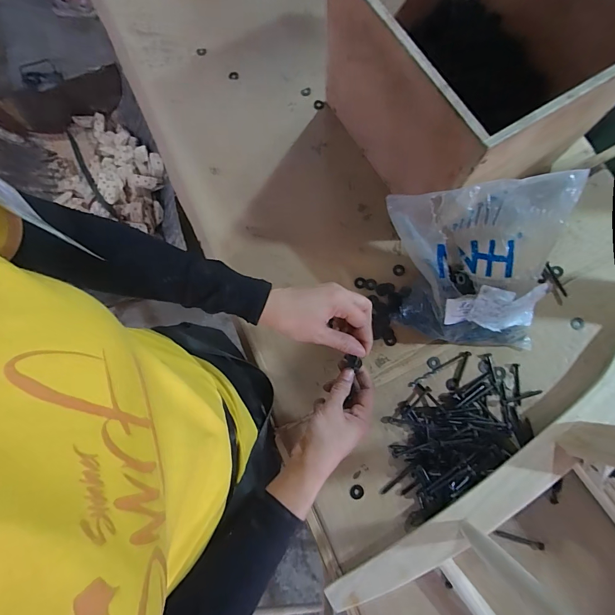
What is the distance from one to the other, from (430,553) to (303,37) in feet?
2.833

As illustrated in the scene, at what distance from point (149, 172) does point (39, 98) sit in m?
0.629

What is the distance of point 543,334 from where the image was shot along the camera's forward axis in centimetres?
55.2

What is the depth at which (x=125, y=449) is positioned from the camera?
0.657 ft

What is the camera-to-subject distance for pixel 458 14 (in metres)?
0.556

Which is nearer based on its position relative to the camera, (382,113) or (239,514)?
(239,514)

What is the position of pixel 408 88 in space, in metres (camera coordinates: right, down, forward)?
(0.123, -0.269, 0.433)

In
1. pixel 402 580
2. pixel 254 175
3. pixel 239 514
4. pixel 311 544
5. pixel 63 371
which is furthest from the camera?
pixel 311 544

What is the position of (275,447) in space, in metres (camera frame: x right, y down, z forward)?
(-0.048, 0.211, 0.533)

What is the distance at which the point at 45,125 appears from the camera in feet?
5.062

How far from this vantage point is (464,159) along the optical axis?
0.397m

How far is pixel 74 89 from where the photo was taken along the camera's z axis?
1473 mm

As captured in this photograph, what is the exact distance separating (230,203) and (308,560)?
1.220 metres

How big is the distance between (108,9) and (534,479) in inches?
43.79

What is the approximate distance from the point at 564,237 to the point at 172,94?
73.5 cm

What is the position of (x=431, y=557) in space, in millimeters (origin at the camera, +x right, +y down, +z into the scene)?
(159, 321, 455)

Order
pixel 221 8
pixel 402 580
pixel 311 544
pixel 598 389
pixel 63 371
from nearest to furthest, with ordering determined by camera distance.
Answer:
pixel 63 371, pixel 402 580, pixel 598 389, pixel 221 8, pixel 311 544

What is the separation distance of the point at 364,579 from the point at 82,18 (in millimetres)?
2454

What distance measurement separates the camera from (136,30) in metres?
0.698

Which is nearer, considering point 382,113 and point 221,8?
point 382,113

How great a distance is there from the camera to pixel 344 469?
52.3 cm

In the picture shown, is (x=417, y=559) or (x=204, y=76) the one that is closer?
(x=417, y=559)

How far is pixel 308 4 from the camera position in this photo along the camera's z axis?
0.680m
